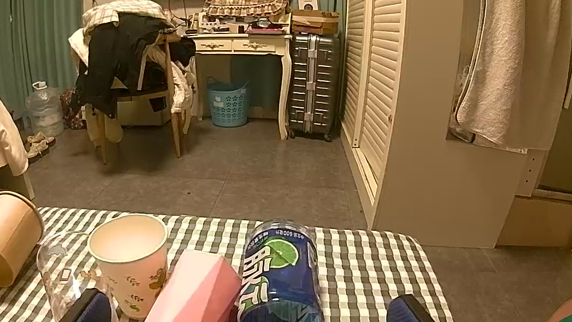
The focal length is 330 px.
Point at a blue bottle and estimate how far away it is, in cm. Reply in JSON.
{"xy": [280, 283], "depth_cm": 23.9}
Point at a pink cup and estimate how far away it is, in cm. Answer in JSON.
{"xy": [192, 321], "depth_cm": 22.7}
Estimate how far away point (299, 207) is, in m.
1.450
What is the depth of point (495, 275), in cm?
100.4
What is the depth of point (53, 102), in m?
2.214
